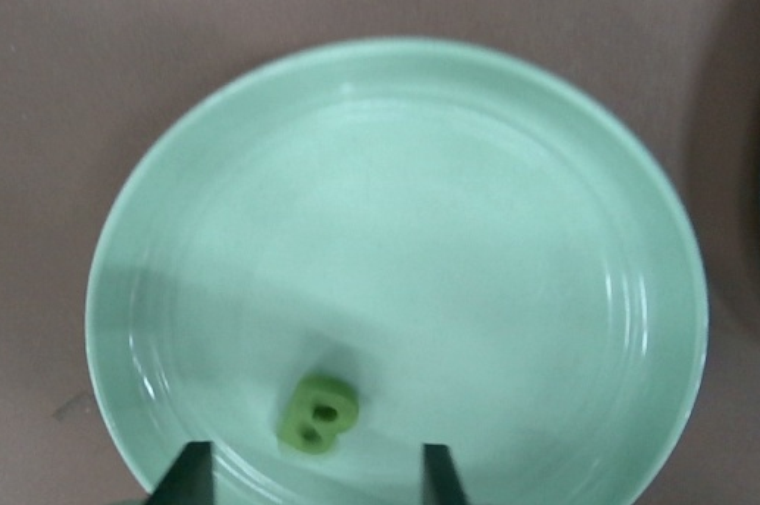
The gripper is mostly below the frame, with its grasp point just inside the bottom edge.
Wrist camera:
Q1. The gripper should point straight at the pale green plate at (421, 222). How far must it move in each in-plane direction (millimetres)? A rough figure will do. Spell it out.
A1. Right: thirty-three millimetres, then up: seventy-eight millimetres.

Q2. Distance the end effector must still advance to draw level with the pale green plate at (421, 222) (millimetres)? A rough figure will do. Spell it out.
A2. Thirty-two millimetres.

